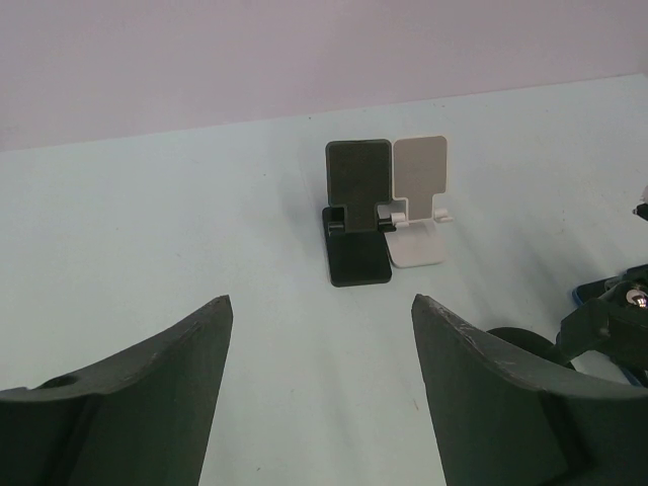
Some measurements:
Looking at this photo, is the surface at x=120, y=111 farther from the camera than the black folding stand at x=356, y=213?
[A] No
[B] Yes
B
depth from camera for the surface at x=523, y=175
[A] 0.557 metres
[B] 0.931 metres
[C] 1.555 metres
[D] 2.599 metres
A
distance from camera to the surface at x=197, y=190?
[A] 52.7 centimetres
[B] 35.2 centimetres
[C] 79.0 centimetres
A
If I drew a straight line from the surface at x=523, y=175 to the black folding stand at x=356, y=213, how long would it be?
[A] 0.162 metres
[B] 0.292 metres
B
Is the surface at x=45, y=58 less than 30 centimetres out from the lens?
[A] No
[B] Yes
A
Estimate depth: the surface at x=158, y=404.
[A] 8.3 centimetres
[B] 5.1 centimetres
A
